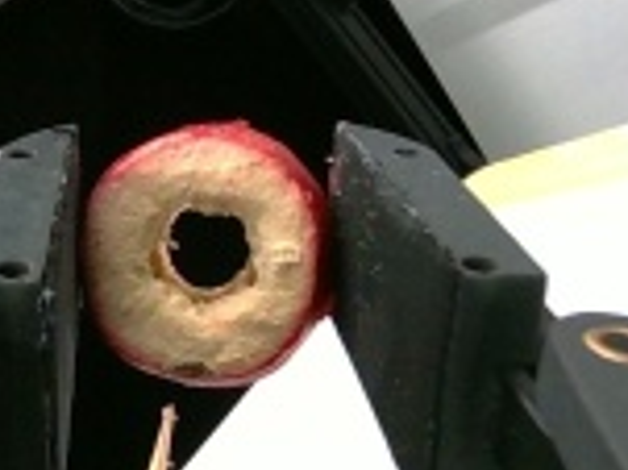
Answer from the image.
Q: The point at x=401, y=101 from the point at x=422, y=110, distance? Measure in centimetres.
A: 3.9 cm.
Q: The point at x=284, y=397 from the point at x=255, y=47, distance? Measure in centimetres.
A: 112.6 cm.
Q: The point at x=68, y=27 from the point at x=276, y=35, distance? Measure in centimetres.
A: 36.7 cm.
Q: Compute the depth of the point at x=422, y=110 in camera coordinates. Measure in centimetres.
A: 150.6 cm.
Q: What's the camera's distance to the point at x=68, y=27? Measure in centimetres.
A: 137.9 cm.
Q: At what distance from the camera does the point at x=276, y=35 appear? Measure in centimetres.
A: 155.2 cm.
